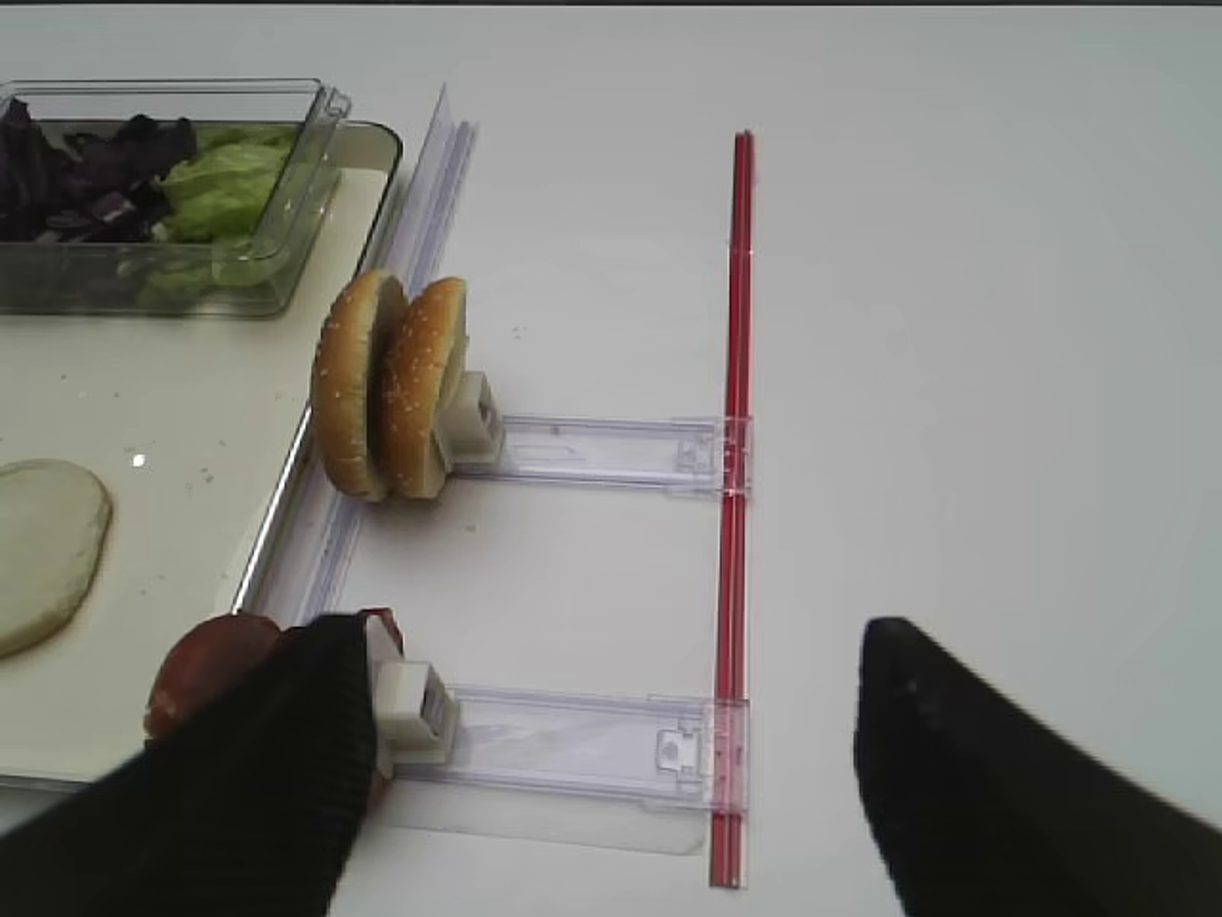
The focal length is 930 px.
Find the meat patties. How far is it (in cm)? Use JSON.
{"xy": [210, 669], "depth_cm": 29.0}
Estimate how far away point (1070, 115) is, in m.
0.535
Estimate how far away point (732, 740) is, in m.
0.333
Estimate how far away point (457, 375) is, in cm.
36.0
